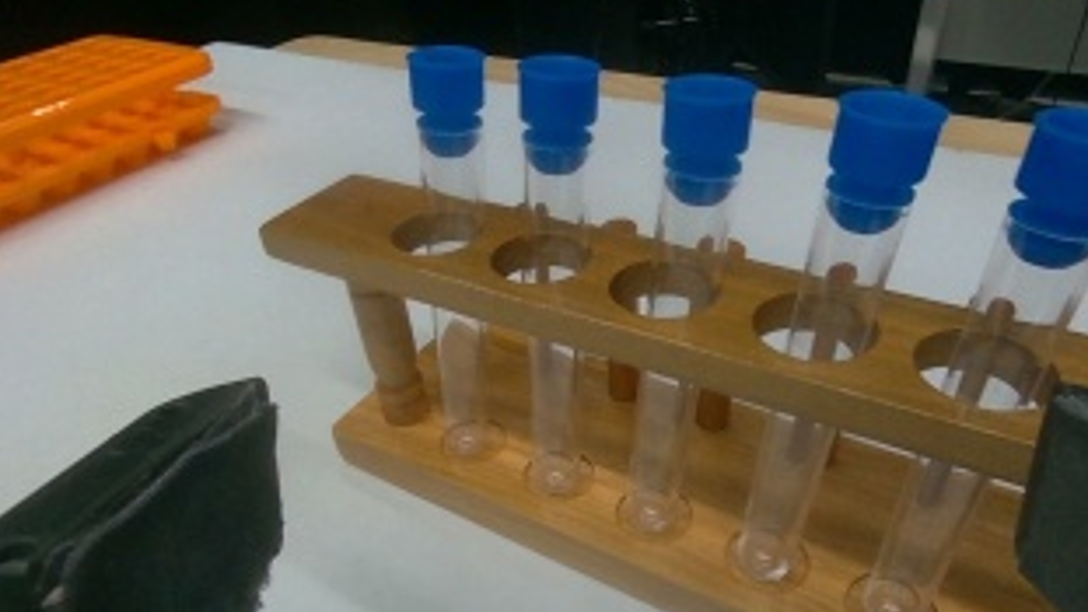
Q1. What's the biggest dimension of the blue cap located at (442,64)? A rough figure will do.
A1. 2 cm

